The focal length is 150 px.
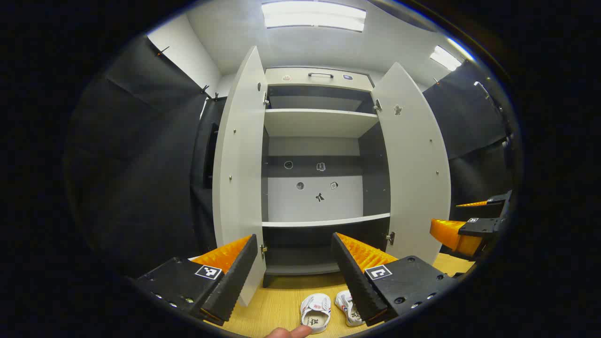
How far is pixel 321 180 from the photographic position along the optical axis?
726mm

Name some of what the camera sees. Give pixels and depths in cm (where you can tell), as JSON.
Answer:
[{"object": "cabinet", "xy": [324, 140], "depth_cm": 75.7}, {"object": "floor", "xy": [281, 301]}]

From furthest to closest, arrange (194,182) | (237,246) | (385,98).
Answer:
(194,182)
(385,98)
(237,246)

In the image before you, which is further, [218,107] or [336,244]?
[218,107]

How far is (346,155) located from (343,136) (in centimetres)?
11.8

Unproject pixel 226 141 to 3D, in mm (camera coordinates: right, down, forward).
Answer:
(-116, -54, 216)

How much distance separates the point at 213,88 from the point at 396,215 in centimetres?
209.5

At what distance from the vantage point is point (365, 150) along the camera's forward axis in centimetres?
69.1

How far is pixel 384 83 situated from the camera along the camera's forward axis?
423 mm

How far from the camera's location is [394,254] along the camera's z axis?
1.174 feet

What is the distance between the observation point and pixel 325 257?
489 millimetres

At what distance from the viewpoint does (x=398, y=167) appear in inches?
16.49

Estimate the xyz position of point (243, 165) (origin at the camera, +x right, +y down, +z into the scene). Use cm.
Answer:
(-11.8, -1.5, 30.4)

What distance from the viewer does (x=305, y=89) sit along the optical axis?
0.583 m

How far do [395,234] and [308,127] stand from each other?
2.007 feet

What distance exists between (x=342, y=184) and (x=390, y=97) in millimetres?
509

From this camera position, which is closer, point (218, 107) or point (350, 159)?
point (350, 159)

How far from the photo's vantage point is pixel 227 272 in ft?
0.229
